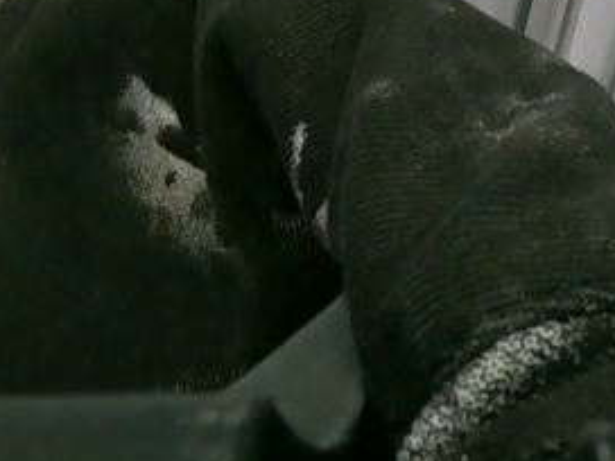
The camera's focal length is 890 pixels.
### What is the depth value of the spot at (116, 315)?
That's 5.7 inches.

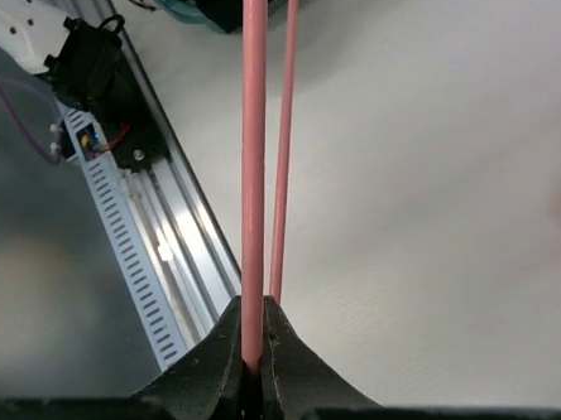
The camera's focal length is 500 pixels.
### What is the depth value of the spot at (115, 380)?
That's 22.0 inches.

